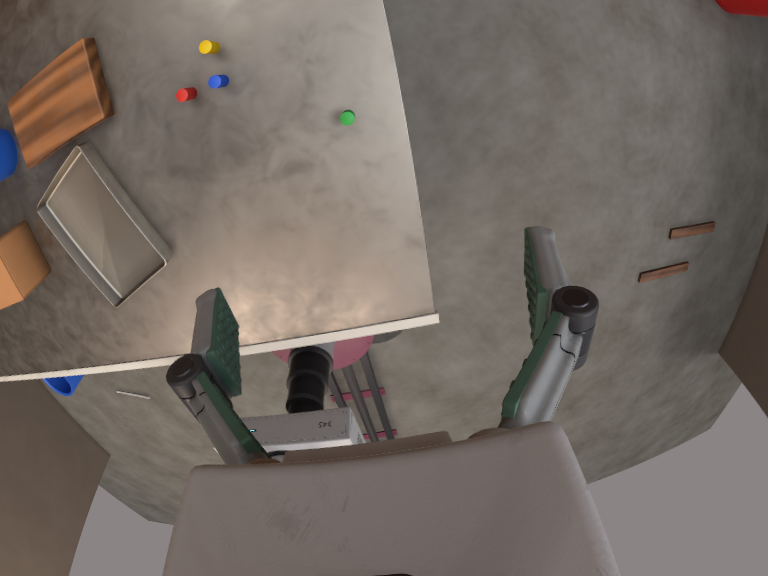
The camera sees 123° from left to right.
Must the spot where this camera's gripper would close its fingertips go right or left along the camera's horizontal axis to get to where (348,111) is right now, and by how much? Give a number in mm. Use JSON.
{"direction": "left", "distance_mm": 43}

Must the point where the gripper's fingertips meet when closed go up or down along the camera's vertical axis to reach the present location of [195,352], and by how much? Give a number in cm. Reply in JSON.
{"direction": "down", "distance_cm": 2.8}

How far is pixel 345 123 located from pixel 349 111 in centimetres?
2.0

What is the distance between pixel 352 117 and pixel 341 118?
15 mm

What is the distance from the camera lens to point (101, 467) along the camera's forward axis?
2.338m

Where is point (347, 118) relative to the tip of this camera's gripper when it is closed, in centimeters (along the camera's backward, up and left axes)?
(-28.9, 22.5, 4.4)

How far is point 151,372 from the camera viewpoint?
1.864 metres

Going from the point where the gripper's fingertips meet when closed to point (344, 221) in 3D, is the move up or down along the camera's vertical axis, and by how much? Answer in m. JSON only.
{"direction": "up", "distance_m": 0.103}

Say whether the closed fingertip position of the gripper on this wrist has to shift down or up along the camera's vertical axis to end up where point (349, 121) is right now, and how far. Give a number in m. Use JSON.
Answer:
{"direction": "up", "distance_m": 0.222}

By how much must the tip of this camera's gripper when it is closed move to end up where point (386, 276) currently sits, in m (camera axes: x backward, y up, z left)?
(-0.474, 0.016, -0.010)

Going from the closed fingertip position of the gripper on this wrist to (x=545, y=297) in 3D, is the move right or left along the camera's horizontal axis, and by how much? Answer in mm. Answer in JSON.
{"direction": "right", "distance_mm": 58}

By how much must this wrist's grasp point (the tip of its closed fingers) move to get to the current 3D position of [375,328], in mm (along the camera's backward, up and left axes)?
(-533, -82, 11)

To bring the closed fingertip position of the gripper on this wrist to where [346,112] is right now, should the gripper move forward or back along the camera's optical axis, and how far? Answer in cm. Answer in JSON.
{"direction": "forward", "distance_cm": 28.5}

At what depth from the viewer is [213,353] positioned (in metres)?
0.116

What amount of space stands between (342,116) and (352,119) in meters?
0.014

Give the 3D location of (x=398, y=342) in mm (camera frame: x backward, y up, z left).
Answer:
(-1796, -275, -73)

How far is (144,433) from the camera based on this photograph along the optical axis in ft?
7.406

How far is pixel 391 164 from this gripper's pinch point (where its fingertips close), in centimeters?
40.8

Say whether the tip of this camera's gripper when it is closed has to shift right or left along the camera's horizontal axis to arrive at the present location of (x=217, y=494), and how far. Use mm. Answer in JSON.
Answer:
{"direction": "left", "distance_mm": 26}

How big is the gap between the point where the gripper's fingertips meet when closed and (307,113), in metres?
0.413
